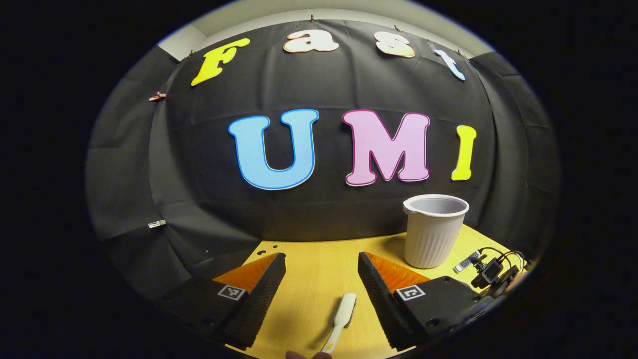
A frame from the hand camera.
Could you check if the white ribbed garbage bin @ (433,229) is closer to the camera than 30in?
Yes
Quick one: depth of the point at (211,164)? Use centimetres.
50.4
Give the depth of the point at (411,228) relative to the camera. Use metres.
0.424
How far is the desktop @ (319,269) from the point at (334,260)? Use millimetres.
74
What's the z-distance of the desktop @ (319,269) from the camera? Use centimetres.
47.4
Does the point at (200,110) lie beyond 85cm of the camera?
No
